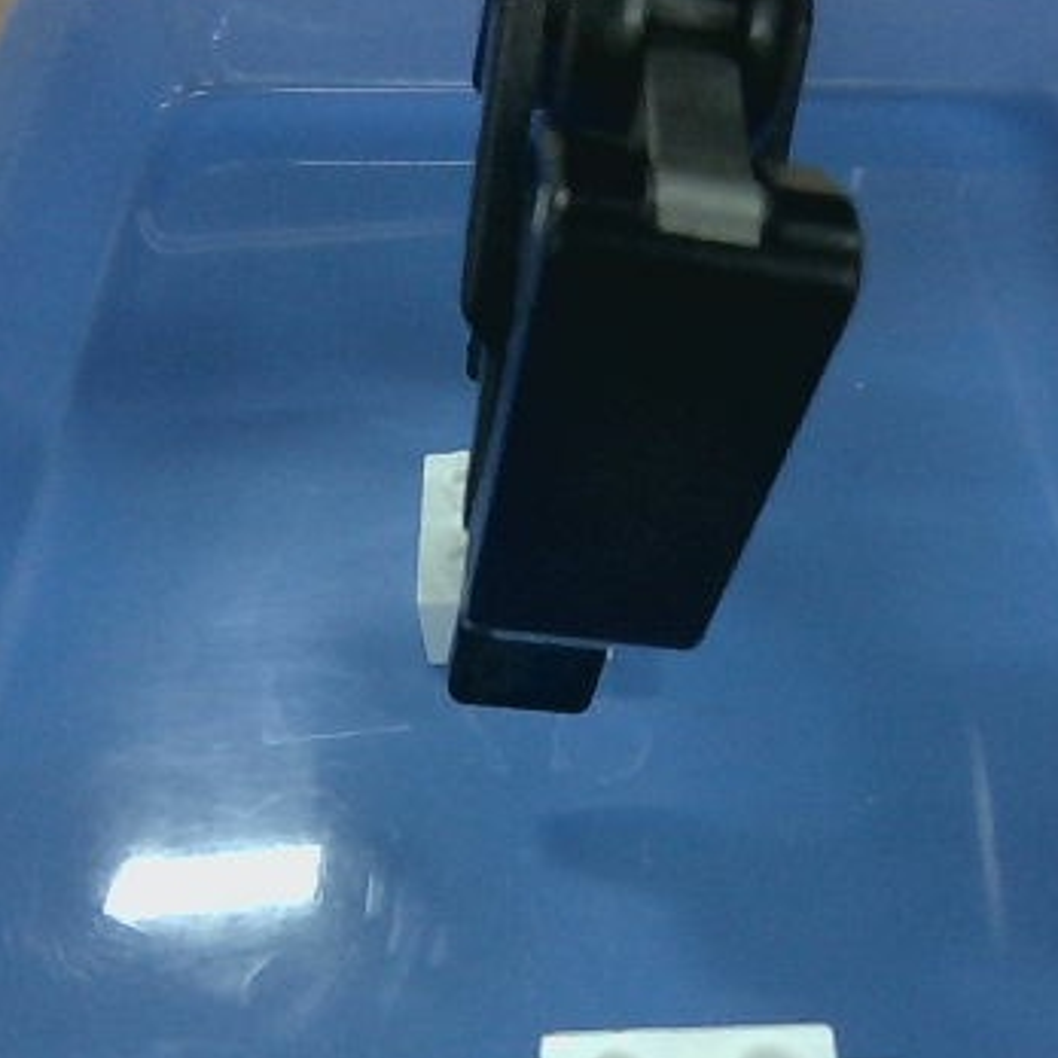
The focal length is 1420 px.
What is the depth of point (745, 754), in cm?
23.8
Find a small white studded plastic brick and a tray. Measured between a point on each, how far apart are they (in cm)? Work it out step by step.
Small white studded plastic brick: pixel (440, 529), depth ≈ 24.3 cm
Tray: pixel (96, 919), depth ≈ 22.4 cm
Difference in the image plane ≈ 8.2 cm
Depth difference = 24.3 − 22.4 = 1.9 cm
Distance = √(difference in the image plane² + depth difference²) = √(8.2² + 1.9²) = 8.4 cm
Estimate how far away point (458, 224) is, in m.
0.309
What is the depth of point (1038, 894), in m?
0.223
